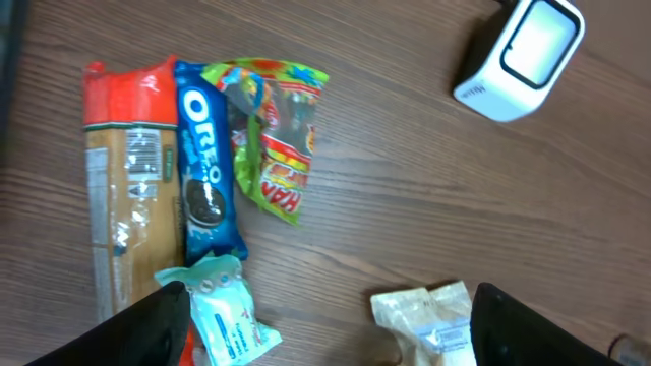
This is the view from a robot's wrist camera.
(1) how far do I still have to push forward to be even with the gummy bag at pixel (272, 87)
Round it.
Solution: Approximately 0.23 m.
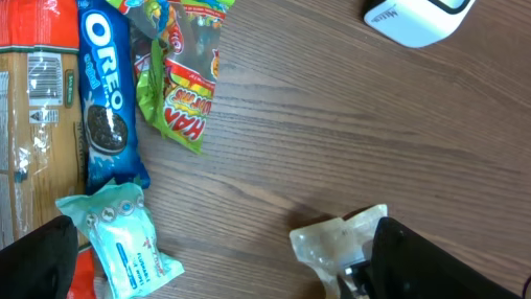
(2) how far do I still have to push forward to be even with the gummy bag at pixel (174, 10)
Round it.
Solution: Approximately 0.22 m.
